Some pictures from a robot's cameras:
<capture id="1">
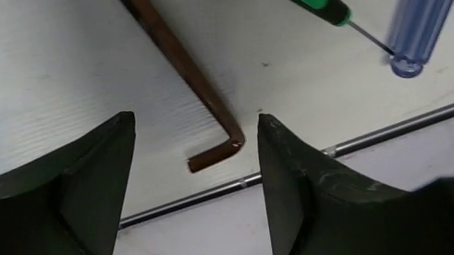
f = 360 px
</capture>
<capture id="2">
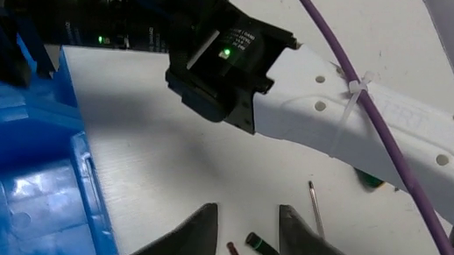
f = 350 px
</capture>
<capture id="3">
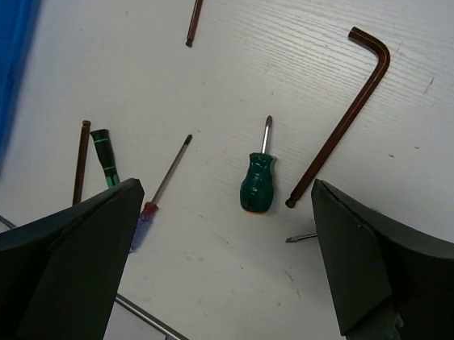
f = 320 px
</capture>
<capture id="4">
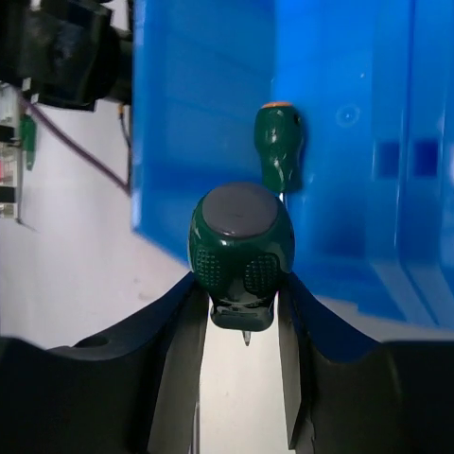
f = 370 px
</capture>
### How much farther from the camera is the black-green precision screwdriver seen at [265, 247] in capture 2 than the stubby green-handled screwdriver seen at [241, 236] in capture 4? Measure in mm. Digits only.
327

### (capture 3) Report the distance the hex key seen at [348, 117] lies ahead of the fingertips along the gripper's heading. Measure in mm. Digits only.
131

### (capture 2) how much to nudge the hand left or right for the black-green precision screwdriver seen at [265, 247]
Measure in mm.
right by 11

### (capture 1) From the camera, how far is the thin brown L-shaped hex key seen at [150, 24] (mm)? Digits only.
140

